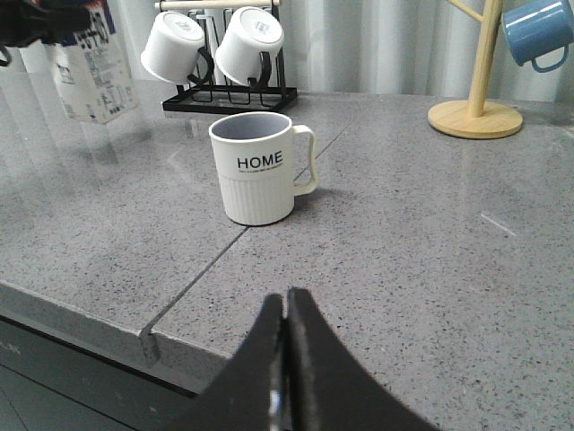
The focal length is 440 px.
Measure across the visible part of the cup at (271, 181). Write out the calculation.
True size ≈ 11.2 cm
Edge pixels: (257, 113), (279, 219)
Apparent size = √((279 - 257)² + (219 - 113)²) = 108 px
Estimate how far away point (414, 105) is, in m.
0.742
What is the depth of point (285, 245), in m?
0.423
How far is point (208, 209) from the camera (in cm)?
49.5
